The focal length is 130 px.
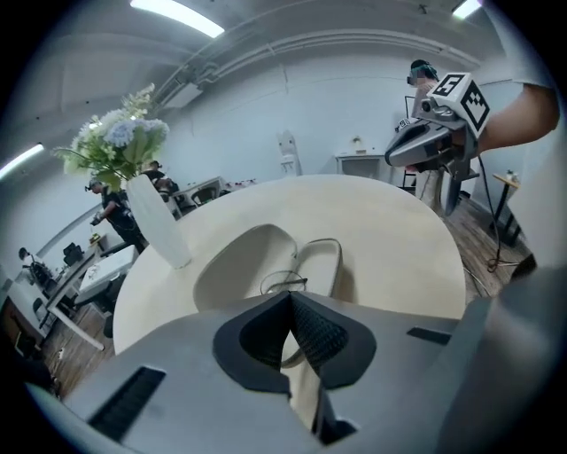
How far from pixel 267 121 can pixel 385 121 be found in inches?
83.00

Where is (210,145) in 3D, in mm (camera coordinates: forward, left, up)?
(2587, 1742, 1890)

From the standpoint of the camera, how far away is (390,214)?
259 millimetres

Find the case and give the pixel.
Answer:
(238, 270)

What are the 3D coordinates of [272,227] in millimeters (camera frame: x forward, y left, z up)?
(215, 21, -1)

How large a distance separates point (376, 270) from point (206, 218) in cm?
52.8

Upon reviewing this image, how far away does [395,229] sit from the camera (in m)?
0.215

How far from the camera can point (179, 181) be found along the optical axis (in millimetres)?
3362

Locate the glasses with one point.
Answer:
(286, 284)

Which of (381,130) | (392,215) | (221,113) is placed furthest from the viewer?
(221,113)

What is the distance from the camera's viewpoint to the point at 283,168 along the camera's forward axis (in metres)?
2.356

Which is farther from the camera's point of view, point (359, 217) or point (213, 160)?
point (213, 160)

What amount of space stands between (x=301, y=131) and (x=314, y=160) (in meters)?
0.567

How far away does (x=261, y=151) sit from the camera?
241.9 centimetres

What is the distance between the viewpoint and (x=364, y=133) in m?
1.803

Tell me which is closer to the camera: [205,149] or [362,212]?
[362,212]

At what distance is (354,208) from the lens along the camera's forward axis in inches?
12.25

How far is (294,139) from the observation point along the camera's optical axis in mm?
2171

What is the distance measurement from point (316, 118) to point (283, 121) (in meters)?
0.601
